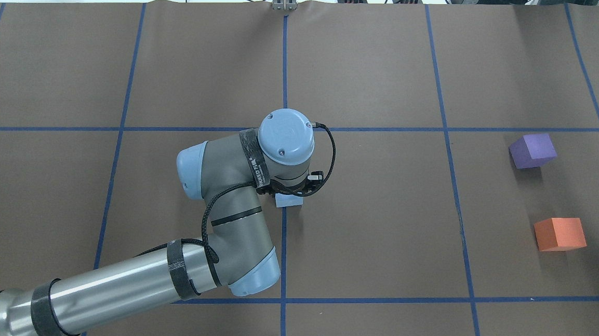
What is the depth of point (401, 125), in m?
0.90
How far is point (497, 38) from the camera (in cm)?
100.3
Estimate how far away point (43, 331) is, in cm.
44.7
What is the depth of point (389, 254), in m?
0.79
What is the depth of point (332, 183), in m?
0.85
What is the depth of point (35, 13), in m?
1.02
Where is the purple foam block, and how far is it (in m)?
(535, 150), 0.820 m
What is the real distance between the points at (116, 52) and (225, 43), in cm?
29.3
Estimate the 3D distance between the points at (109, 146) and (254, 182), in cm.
53.7
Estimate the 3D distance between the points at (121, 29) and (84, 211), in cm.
51.6
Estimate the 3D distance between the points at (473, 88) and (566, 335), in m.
0.59
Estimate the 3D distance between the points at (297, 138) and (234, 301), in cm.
43.6
